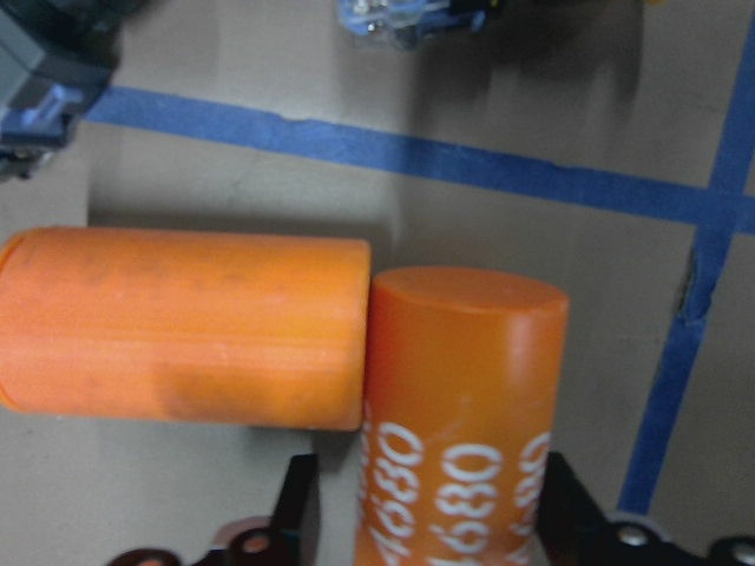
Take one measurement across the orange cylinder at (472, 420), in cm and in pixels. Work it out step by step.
True size ≈ 4.1 cm
Endpoints: (365, 414), (550, 425)
Size in pixels = √((550 − 365)² + (425 − 414)²) = 185 px
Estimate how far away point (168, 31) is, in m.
0.14
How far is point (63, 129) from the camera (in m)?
0.14
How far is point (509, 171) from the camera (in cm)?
15.0
